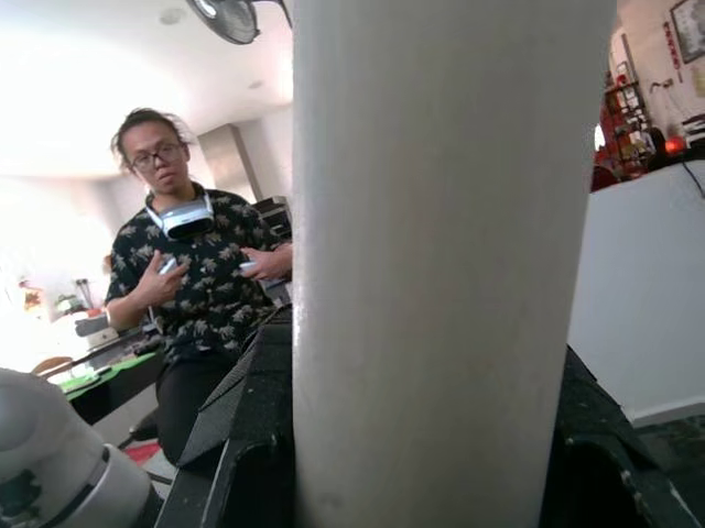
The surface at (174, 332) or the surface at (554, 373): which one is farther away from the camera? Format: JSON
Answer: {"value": "surface at (174, 332)"}
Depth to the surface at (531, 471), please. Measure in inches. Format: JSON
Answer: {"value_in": 2.3}
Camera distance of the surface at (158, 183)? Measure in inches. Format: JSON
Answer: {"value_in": 48.9}
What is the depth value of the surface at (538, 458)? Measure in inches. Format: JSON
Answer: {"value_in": 2.3}
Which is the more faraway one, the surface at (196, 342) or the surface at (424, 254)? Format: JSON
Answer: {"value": "surface at (196, 342)"}
